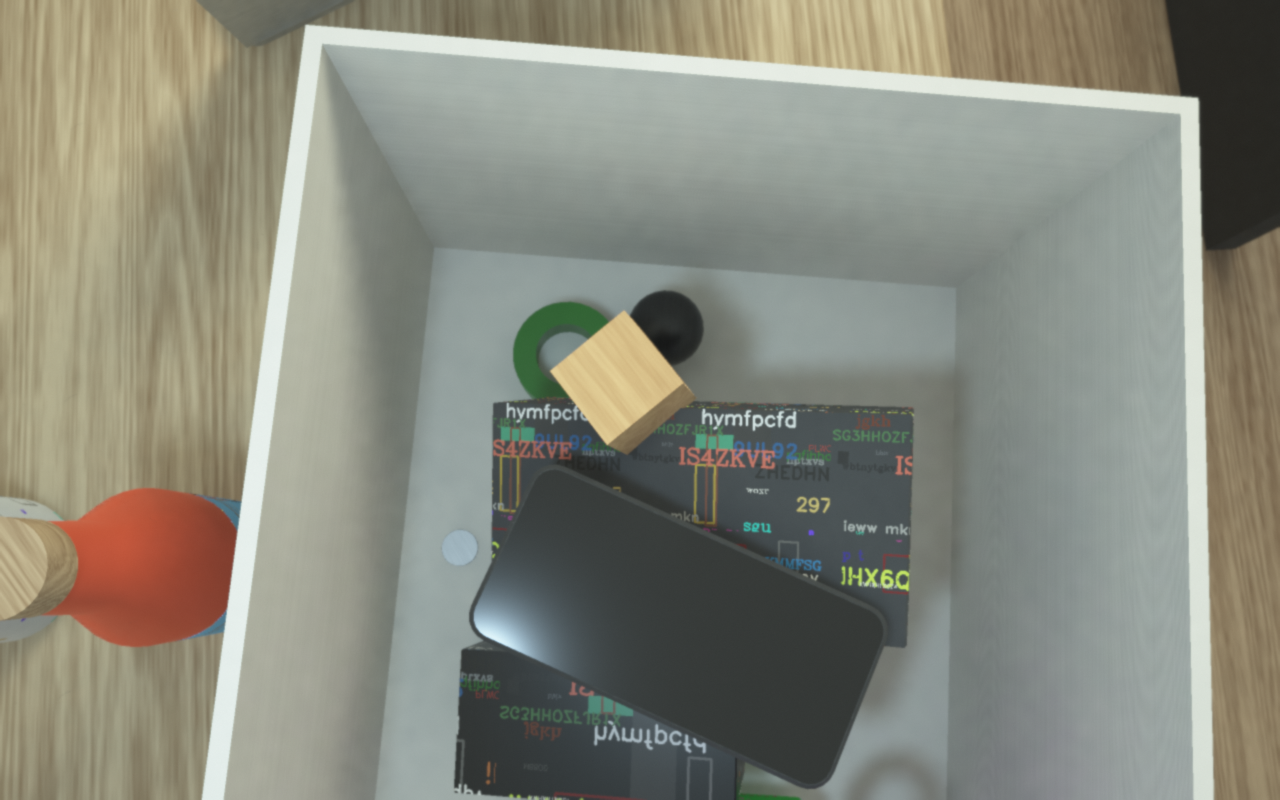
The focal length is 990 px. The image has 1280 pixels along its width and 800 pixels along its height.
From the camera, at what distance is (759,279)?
0.545 meters

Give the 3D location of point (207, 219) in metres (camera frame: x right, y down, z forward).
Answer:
(-0.237, -0.099, 0.543)

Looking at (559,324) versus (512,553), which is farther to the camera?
(559,324)

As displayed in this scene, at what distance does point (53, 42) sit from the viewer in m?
0.556

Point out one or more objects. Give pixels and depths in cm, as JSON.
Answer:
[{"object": "block", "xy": [622, 384], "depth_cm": 36.2}, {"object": "bottle", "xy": [126, 566], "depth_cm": 33.4}]

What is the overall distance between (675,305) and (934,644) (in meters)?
0.222

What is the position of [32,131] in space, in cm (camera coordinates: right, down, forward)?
(-33.5, -14.8, 54.8)

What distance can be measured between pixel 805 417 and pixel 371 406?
0.614ft

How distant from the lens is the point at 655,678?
35.6cm

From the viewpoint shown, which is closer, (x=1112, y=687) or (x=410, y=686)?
(x=1112, y=687)

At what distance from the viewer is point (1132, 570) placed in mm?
343

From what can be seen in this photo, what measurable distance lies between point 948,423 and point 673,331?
16.1 cm

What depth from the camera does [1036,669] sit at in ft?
1.354

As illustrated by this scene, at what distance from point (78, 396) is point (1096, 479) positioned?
494 millimetres

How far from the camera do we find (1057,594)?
0.399 m

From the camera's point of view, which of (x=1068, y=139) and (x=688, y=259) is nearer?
(x=1068, y=139)

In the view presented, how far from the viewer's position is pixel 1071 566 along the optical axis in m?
0.388

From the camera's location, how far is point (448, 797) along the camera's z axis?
19.57 inches
